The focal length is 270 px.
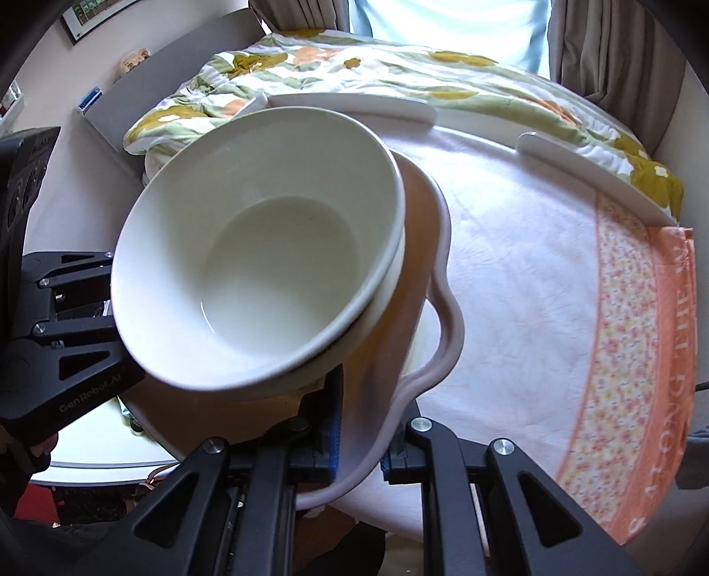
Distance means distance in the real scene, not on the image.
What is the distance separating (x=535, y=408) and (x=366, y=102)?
37.7cm

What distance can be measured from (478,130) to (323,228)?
585 mm

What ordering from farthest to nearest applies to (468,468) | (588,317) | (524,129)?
(524,129) > (588,317) > (468,468)

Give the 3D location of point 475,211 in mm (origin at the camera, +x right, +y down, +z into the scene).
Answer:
(112, -86, 227)

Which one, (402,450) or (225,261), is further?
(225,261)

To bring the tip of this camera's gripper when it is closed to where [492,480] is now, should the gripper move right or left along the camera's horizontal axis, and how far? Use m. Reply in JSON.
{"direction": "right", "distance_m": 0.038}

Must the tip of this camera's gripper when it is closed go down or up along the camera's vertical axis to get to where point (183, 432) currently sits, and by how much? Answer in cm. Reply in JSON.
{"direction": "down", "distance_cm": 2.0}

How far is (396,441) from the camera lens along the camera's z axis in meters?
0.08

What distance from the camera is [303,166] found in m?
0.11

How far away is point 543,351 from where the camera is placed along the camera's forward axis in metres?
0.17

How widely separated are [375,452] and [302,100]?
42.1 centimetres

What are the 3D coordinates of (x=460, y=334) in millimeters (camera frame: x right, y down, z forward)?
(33, 10, 82)

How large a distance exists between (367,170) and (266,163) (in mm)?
56

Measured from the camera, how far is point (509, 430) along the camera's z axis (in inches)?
6.21

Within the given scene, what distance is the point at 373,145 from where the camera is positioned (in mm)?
84

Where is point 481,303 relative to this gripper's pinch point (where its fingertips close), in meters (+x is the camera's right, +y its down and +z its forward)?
(0.096, -0.036, 0.067)

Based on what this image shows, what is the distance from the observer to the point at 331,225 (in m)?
0.12

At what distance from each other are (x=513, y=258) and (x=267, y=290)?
0.654 feet

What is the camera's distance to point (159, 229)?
100 millimetres

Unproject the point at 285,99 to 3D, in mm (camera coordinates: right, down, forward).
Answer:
(-105, -304, 314)

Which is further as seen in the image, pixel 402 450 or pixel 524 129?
pixel 524 129

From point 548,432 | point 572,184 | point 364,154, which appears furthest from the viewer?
point 572,184

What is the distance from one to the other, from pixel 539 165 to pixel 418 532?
38.0 centimetres

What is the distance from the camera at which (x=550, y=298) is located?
187mm

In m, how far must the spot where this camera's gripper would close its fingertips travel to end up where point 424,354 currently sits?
0.08

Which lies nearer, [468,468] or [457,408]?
[468,468]

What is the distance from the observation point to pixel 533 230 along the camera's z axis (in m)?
0.21
